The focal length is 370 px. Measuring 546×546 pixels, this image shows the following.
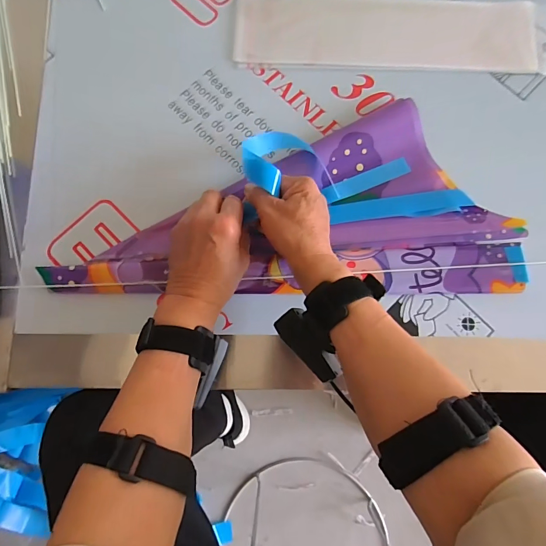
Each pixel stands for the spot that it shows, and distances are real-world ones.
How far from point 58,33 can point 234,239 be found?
36.6 cm

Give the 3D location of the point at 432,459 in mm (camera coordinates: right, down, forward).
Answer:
(93, 108, 215)

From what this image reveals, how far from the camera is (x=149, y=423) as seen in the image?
0.259 meters

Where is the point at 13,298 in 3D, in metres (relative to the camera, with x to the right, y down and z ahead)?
(-0.283, 0.028, 0.403)

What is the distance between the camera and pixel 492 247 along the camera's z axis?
0.399m

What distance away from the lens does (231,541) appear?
0.761 meters

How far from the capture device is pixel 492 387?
1.249ft

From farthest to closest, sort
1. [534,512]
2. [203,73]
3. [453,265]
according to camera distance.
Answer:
[203,73]
[453,265]
[534,512]

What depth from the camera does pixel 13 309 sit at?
0.402 m

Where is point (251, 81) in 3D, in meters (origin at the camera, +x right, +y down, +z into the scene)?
(-0.025, -0.227, 0.437)

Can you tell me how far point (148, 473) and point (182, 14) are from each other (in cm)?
49.7

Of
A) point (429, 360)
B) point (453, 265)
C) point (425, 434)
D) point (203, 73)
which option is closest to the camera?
point (425, 434)

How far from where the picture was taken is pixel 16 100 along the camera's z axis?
0.441m

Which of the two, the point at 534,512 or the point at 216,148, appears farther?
the point at 216,148

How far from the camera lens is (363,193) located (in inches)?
16.21

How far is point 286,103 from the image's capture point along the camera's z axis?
1.421ft

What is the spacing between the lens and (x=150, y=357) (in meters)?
0.291

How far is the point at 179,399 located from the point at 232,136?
29.3 centimetres

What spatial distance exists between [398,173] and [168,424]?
345 millimetres

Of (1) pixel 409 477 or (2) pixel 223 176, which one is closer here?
(1) pixel 409 477

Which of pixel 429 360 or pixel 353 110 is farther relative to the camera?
pixel 353 110

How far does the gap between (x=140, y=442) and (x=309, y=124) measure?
36.3 cm

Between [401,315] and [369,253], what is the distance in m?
0.075
